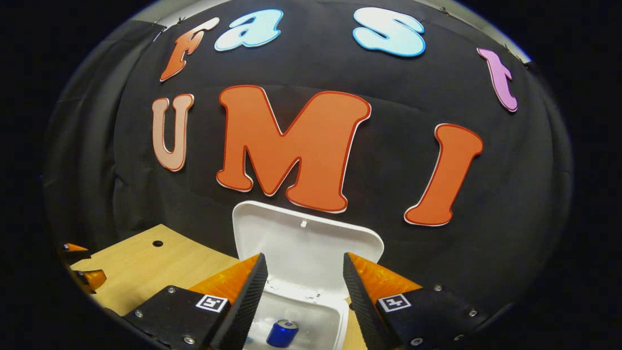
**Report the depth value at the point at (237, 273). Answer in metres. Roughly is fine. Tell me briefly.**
The distance from the camera to the point at (237, 273) is 0.10 metres.

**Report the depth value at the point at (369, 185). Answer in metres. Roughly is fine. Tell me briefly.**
The distance from the camera to the point at (369, 185) is 0.38 metres.

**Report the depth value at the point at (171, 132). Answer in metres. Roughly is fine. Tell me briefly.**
The distance from the camera to the point at (171, 132) is 0.43 metres.

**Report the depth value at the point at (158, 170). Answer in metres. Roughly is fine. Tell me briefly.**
The distance from the camera to the point at (158, 170) is 0.49 metres.

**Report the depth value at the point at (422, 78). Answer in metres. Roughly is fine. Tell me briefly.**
The distance from the camera to the point at (422, 78) is 0.29 metres.

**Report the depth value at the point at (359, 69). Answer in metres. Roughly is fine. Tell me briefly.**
The distance from the camera to the point at (359, 69) is 0.31 metres.

